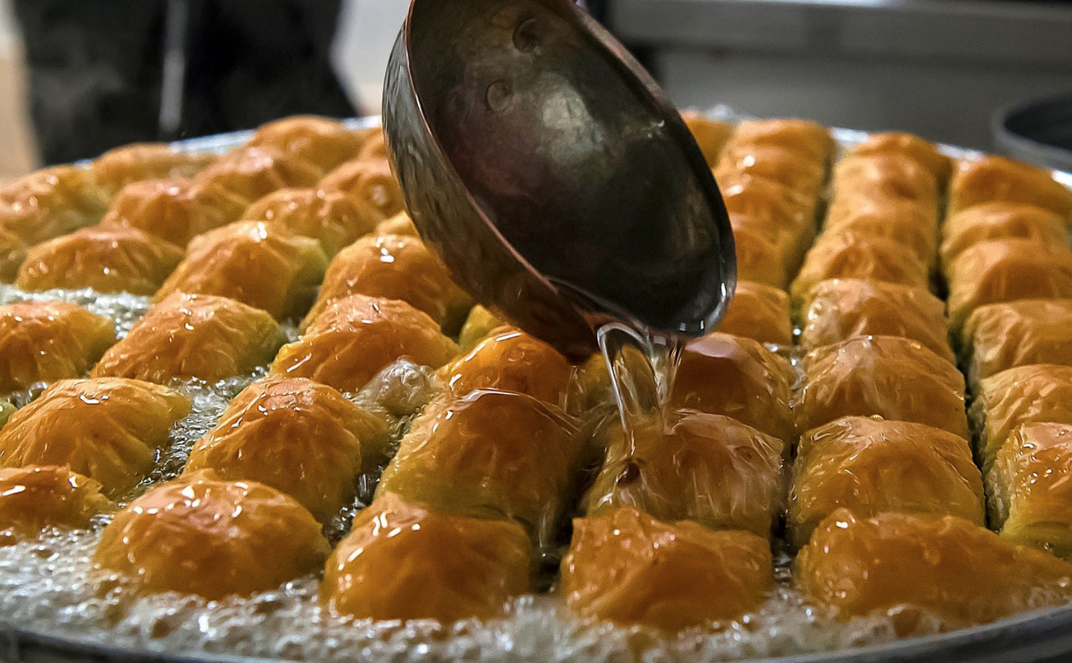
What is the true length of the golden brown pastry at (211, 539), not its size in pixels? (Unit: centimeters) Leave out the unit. 5.0
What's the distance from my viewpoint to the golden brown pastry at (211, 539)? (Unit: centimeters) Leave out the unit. 34.6
